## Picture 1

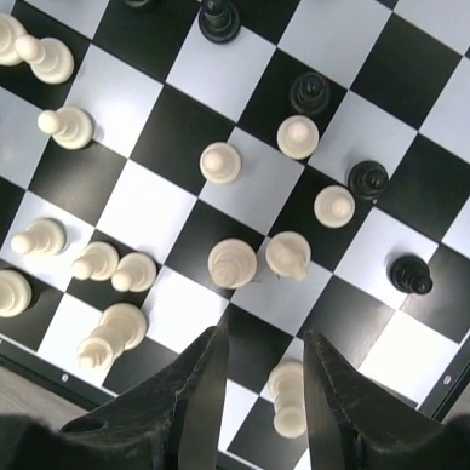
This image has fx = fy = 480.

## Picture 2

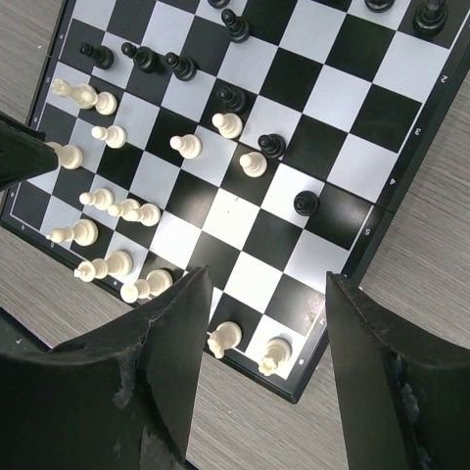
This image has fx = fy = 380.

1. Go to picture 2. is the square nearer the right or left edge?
right
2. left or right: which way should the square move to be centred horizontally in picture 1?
right
